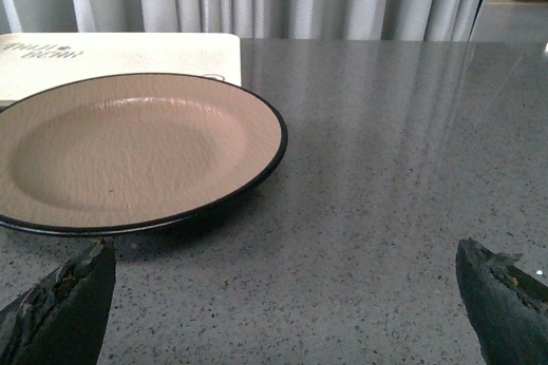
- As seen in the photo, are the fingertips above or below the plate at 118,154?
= below
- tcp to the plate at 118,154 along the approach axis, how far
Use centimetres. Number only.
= 20.6
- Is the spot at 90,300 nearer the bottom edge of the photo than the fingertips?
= yes
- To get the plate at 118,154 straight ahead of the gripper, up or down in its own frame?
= down
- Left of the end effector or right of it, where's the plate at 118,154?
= left
